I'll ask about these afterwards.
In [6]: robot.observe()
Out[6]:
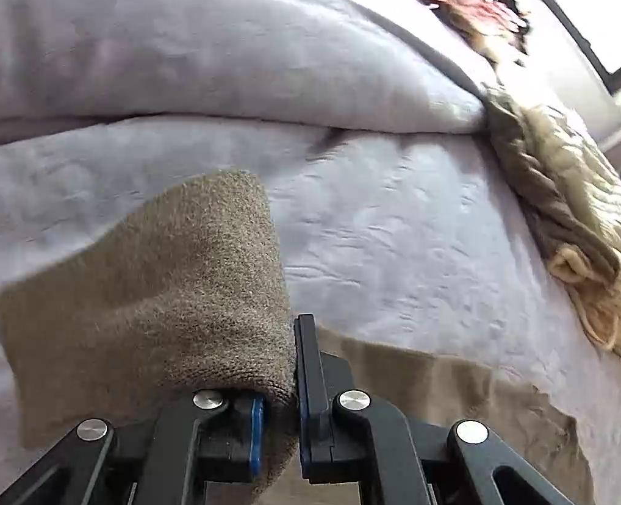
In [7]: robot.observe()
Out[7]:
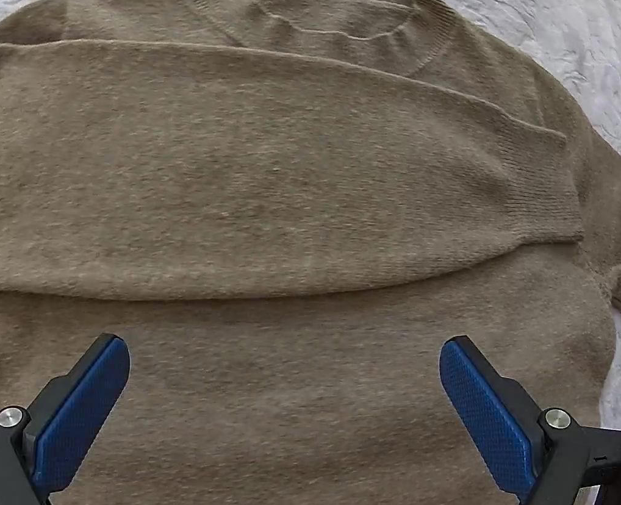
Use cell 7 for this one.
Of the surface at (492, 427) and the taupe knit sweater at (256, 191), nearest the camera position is the surface at (492, 427).
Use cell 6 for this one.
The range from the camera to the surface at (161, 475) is 5.3 cm.
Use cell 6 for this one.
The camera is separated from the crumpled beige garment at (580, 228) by 51.6 cm.
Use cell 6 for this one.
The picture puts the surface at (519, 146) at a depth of 54.4 cm.
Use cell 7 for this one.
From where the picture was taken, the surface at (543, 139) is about 25.6 cm away.
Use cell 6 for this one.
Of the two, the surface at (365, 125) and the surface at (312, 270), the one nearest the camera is the surface at (312, 270).
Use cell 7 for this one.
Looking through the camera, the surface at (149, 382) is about 16.9 cm away.
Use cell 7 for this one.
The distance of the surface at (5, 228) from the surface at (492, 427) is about 22.7 cm.
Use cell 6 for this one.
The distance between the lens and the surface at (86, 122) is 19.8 cm.
